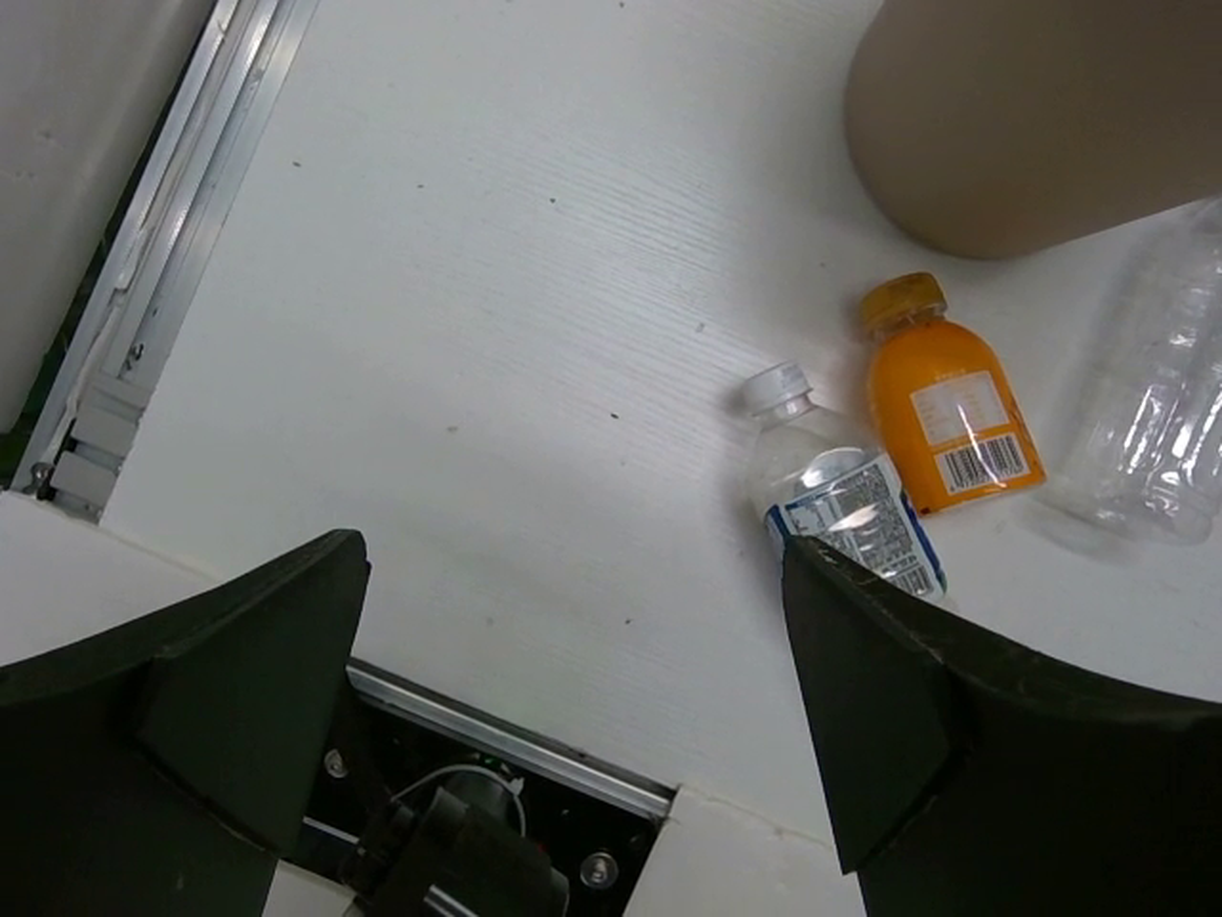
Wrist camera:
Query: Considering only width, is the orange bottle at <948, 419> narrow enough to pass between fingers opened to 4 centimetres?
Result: no
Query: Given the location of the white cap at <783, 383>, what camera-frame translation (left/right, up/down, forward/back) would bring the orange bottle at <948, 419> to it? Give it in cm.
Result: 7.0 to the left; 1.8 up; 1.9 forward
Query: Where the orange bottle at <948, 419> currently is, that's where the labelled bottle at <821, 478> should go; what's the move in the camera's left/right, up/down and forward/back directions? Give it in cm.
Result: 5.7 to the right; 2.7 up; 0.3 back
